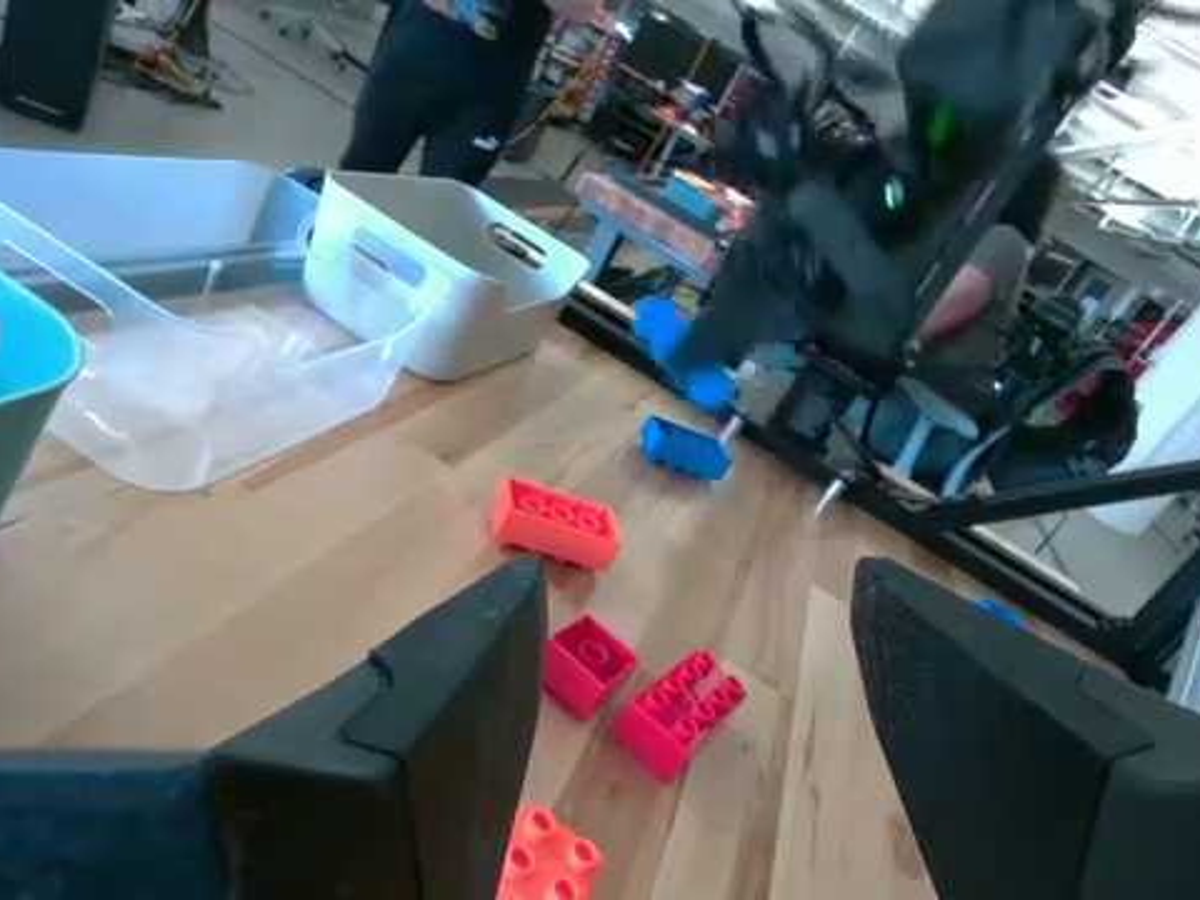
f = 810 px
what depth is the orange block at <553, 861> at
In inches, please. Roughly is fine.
The camera is 10 in from the orange block at <553, 861>.
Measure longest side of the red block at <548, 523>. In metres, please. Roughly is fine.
It's about 0.07 m long.
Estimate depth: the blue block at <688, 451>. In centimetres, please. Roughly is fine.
Around 60 cm.
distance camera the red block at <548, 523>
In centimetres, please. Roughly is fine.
41 cm or so.
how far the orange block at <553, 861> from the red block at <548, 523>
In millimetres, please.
187 mm or so.
